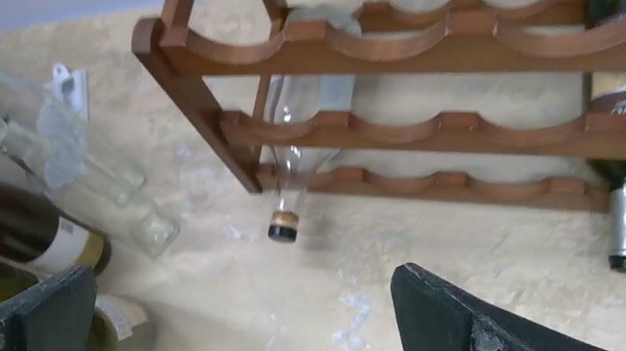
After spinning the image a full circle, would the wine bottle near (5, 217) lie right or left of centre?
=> Left
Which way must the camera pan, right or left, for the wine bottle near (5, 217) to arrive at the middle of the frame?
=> Left
